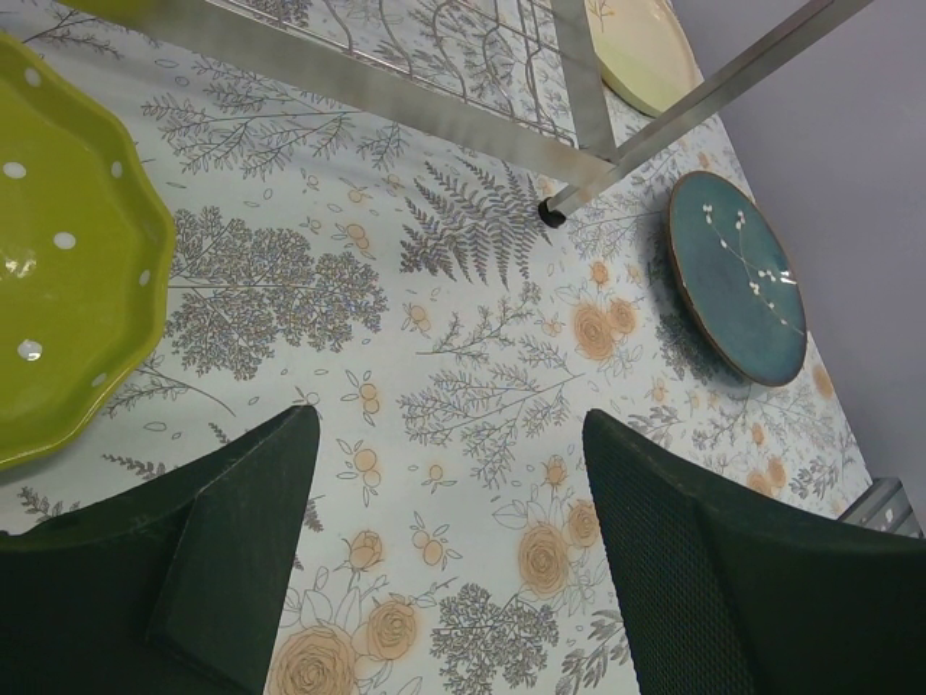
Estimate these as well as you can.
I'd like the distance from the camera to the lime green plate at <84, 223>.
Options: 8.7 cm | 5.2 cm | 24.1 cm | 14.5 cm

24.1 cm

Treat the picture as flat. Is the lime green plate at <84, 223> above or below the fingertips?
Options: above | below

above

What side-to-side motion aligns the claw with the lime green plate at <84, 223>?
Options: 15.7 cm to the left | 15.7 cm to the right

15.7 cm to the left

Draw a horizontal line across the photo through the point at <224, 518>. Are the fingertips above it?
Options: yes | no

yes

